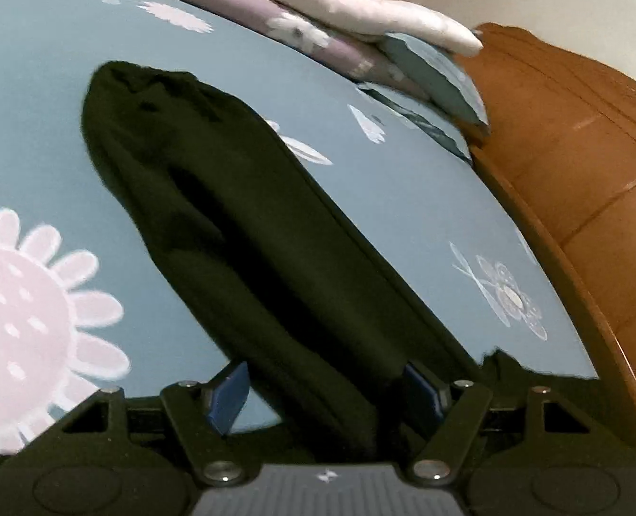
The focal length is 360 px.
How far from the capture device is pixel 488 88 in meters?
1.080

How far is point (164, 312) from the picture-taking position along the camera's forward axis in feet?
0.509

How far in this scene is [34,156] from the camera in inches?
6.26

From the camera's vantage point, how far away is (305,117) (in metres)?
0.437

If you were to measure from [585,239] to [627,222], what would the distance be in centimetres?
12.0

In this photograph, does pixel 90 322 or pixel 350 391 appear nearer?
pixel 90 322

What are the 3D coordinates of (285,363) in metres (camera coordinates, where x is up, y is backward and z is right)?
(-0.046, -0.150, -0.014)

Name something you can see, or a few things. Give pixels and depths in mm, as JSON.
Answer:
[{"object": "wooden headboard", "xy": [617, 199], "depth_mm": 620}, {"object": "bed", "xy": [378, 190], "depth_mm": 407}]

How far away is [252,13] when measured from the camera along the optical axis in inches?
27.08

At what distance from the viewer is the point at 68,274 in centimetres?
13.6

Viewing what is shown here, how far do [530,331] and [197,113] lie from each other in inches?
18.94

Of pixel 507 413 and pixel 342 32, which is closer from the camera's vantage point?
pixel 507 413

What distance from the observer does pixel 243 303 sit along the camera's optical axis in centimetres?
17.2

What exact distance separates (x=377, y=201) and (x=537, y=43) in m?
1.271

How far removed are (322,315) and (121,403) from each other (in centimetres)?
10.6

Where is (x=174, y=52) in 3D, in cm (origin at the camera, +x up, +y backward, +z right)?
(26.1, -36.8, -18.0)

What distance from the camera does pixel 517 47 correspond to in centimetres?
106.7

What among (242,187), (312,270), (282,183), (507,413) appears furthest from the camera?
(282,183)
